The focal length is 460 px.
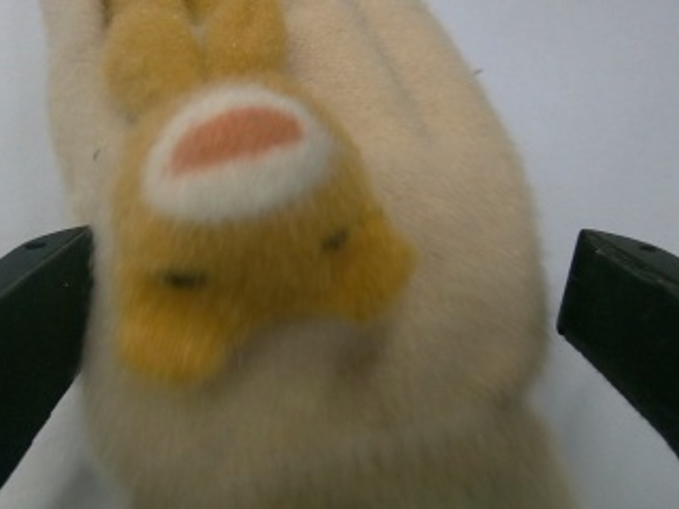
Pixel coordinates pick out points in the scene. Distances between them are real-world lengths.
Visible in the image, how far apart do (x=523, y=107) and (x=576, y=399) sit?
84 millimetres

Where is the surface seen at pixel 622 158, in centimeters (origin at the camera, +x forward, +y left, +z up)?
(14.3, -8.4, 2.9)

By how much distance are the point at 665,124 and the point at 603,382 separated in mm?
85

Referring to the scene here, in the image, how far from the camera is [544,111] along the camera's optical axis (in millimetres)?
143

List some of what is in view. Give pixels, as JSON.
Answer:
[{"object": "glove", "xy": [459, 200]}]

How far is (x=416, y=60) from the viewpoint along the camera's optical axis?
0.440 ft

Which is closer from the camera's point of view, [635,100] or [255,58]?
[255,58]

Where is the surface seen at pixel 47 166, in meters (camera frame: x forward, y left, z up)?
(0.111, 0.074, 0.022)

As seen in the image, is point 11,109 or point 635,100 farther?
point 635,100

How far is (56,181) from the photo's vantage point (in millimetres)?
108

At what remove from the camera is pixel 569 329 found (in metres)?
0.085

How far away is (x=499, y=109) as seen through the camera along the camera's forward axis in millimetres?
139

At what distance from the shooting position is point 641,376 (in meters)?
0.070

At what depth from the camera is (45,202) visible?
4.30 inches

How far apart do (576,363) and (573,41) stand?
4.11 inches

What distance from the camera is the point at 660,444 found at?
0.397 feet

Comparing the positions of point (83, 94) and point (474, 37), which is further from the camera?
point (474, 37)

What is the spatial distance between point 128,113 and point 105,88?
0.034 feet
